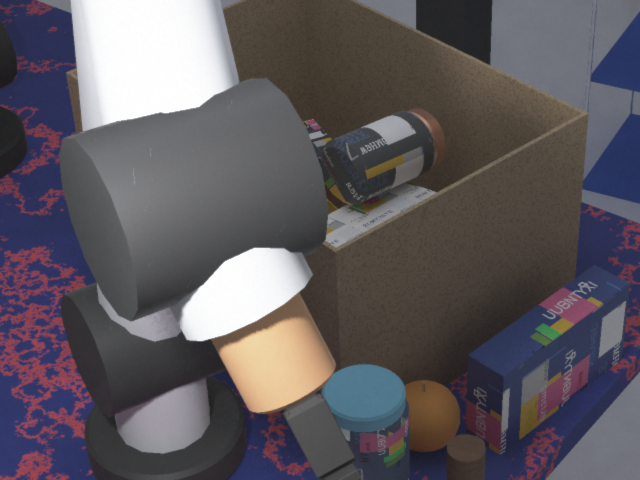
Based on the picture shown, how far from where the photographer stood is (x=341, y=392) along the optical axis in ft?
3.52

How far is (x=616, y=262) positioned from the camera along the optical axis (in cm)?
143.8

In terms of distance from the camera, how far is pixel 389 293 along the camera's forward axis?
1.18 m

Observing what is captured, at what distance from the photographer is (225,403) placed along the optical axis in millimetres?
1242

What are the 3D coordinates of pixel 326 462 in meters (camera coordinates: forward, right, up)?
(0.795, 0.004, -0.126)

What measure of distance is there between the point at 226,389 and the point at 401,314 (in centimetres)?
17.7

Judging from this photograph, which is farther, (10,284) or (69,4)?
(69,4)

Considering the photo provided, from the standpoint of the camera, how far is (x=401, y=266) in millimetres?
1172

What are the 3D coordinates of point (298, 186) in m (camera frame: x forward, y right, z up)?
(0.759, -0.012, 0.029)

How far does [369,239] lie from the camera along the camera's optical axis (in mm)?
1128

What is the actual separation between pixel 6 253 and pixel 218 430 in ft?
1.32

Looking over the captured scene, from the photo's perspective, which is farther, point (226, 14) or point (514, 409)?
point (226, 14)

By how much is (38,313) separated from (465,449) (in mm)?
506

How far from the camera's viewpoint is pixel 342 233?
4.295ft

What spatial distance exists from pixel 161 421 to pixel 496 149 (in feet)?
1.43

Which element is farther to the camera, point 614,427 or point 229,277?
point 614,427

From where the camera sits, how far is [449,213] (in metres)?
1.18

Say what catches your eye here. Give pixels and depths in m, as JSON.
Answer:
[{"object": "jar", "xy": [372, 419], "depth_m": 1.051}]
